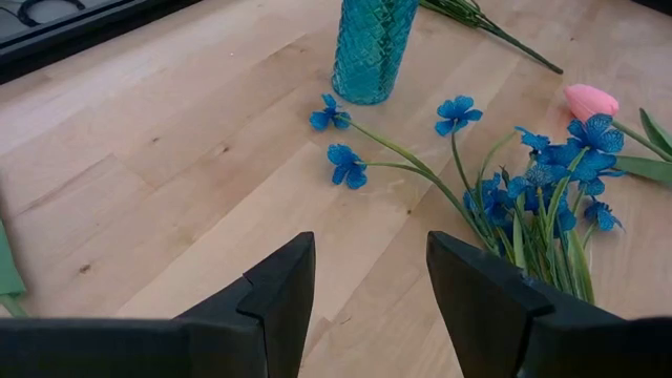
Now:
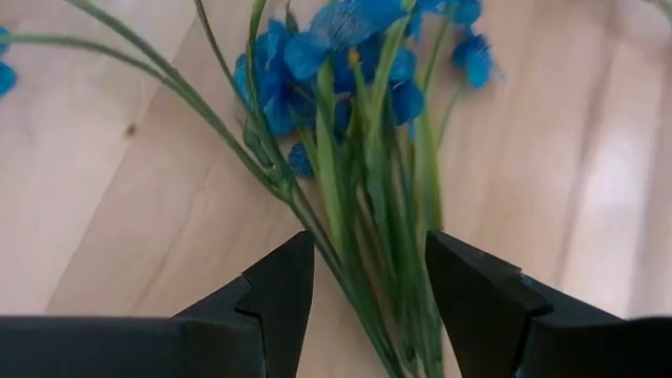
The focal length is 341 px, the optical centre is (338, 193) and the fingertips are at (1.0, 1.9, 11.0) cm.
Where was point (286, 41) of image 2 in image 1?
[503, 181]
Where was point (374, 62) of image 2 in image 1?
[549, 196]
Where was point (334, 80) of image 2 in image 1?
[525, 203]
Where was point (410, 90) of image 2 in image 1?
[567, 216]
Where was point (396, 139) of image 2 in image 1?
[561, 238]
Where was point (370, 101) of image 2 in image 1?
[547, 213]
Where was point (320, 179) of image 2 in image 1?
[514, 255]
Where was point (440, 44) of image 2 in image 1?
[577, 205]
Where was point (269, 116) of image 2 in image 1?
[486, 215]
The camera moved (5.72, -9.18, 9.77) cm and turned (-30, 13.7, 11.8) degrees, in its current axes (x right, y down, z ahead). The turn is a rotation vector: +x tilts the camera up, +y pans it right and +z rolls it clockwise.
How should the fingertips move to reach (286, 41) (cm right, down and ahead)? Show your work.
In image 1: (503, 181)
Lens distortion: small
Without the rotation = (503, 181) rotated by (30, -13.7, -11.8) degrees = (406, -41)
Disparity in x = 406 - 286 = 120 px
Pixels from centre = 406 - 338 = 68 px
Depth = (focal length * move right - pixels from centre * move ahead) / disparity = (341 * 5.72 - 68 * 9.77) / 120 = (1950.52 - 664.36) / 120 = 1286.16 / 120 = 10.7 cm
Right of the camera = (x - centre x) * depth / focal length = (286 - 338) * 10.7 / 341 = -1.6 cm
Down from the camera = (y - centre y) * depth / focal length = (41 - 193) * 10.7 / 341 = -4.8 cm
From the fingertips = (right, down, depth) - fingertips = (-1.6, -4.8, 10.7) - (1.0, 1.9, 11.0) = (-2.6, -6.7, -0.3) cm
Between the fingers? no
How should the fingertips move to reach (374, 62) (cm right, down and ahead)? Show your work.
In image 1: (549, 196)
Lens distortion: small
Without the rotation = (549, 196) rotated by (30, -13.7, -11.8) degrees = (450, -29)
Disparity in y = -29 - 62 = -91 px
Pixels from centre = -29 - 193 = -222 px
Depth = (focal length * move down - pixels from centre * move ahead) / disparity = (341 * (-9.18) - (-222) * 9.77) / (-91) = (-3130.38 - (-2168.94)) / (-91) = -961.44 / (-91) = 10.6 cm
Right of the camera = (x - centre x) * depth / focal length = (374 - 338) * 10.6 / 341 = 1.1 cm
Down from the camera = (y - centre y) * depth / focal length = (62 - 193) * 10.6 / 341 = -4.1 cm
From the fingertips = (right, down, depth) - fingertips = (1.1, -4.1, 10.6) - (1.0, 1.9, 11.0) = (0.1, -6.0, -0.4) cm
Between the fingers? no
